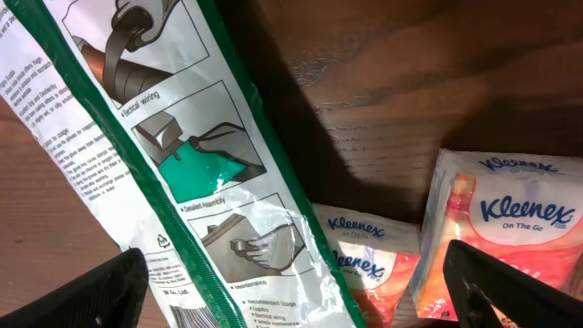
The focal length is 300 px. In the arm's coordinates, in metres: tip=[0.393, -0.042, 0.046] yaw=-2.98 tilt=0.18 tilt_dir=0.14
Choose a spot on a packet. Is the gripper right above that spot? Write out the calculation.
Packet: at (373, 241)
Spot straight below the gripper: (301, 221)
Gap right in the image ~ 0.030 m
Gap up in the image ~ -0.013 m
Image right, in the arm's axes = (cos(yaw), sin(yaw)) = (cos(-2.98), sin(-2.98)) = (-0.987, -0.161)
Image up, in the arm's axes = (-sin(yaw), cos(yaw)) = (0.161, -0.987)
Move = gap right * image right + gap up * image up = 0.030 * (-0.987, -0.161) + (-0.013) * (0.161, -0.987) = (-0.032, 0.008) m
New position = tip + move = (0.393, -0.042) + (-0.032, 0.008) = (0.361, -0.034) m
Distance to move = sqrt((-0.032)**2 + 0.008**2) = 0.033 m
Lined up (within 0.02 m)? 0.033 >= 0.02, so no
